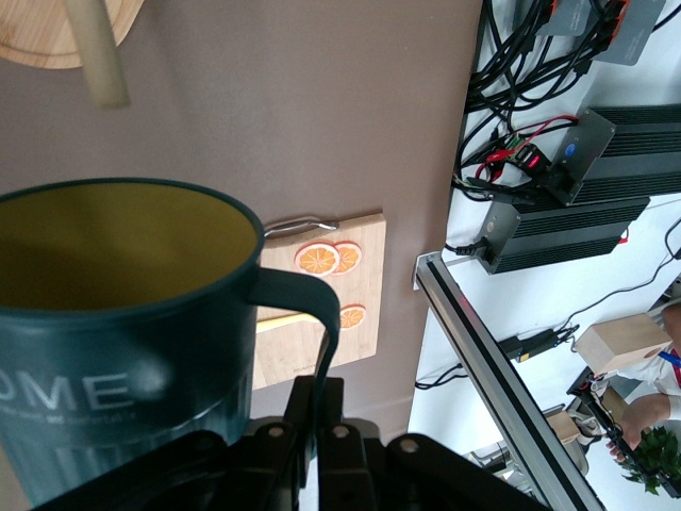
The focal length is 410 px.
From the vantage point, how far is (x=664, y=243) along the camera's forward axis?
0.874 m

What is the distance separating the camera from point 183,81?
35.2 cm

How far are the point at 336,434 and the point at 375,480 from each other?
16mm

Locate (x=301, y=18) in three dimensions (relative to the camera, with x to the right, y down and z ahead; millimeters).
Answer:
(-36, -204, 346)

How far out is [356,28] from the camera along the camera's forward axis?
1.200ft

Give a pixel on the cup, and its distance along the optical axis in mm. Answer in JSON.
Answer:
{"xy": [117, 318], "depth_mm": 97}

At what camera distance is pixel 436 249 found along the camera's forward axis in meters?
0.619

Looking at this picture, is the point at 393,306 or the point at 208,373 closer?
the point at 208,373

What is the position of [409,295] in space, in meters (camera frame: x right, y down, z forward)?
(0.108, 0.058, 0.684)

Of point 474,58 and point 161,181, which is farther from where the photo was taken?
point 474,58

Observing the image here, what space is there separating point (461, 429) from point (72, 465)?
54.35 inches

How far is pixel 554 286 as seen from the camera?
84.8cm

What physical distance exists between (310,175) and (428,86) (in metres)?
0.155

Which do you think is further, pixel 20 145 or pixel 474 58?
pixel 474 58

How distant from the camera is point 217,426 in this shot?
0.433 ft

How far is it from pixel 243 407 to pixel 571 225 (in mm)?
595

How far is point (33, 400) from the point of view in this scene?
0.101 metres

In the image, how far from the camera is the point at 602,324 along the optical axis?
3.507 feet
